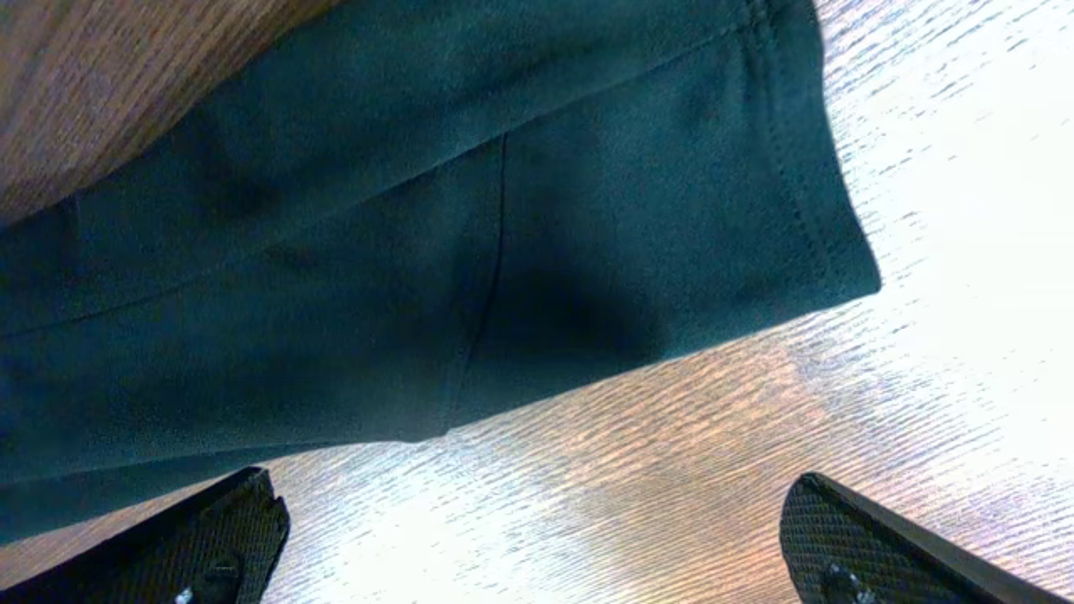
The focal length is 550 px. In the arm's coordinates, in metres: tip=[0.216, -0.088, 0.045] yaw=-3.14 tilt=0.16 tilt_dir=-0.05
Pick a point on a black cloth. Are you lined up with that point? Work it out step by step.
Black cloth: at (497, 198)
Going straight down, the gripper lands at: (566, 351)
Offset right in the image ≈ -0.018 m
Offset up in the image ≈ 0.039 m
Image right, in the arm's axes = (cos(yaw), sin(yaw)) = (cos(-3.14), sin(-3.14)) = (-1.000, -0.002)
Image up, in the arm's axes = (-sin(yaw), cos(yaw)) = (0.002, -1.000)
Move = offset right × image right + offset up × image up = -0.018 × (-1.000, -0.002) + 0.039 × (0.002, -1.000) = (0.018, -0.039) m
New position = tip + move = (0.216, -0.088) + (0.018, -0.039) = (0.234, -0.127) m
Distance to move = √(0.018² + (-0.039)²) = 0.043 m
Lined up (within 0.02 m)? 0.043 ≥ 0.02, so no
